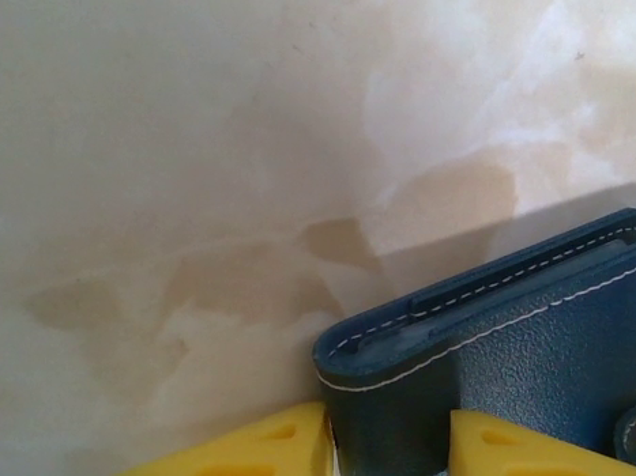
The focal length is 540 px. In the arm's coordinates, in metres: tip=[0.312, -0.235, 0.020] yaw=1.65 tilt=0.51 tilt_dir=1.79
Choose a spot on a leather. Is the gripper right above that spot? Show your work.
Leather: at (565, 359)
Spot straight below the gripper: (390, 433)
Offset right in the picture ~ 0.033 m
Offset up in the picture ~ 0.009 m
Picture right, in the arm's axes = (cos(yaw), sin(yaw)) = (cos(1.65), sin(1.65)) = (-0.079, 0.997)
Picture up, in the arm's axes = (-sin(yaw), cos(yaw)) = (-0.997, -0.079)
Move = offset right * picture right + offset up * picture up = 0.033 * (-0.079, 0.997) + 0.009 * (-0.997, -0.079) = (-0.012, 0.032) m
New position = tip + move = (0.312, -0.235) + (-0.012, 0.032) = (0.300, -0.203) m
Distance to move = sqrt((-0.012)**2 + 0.032**2) = 0.034 m
Lined up (within 0.02 m)? 0.034 >= 0.02, so no
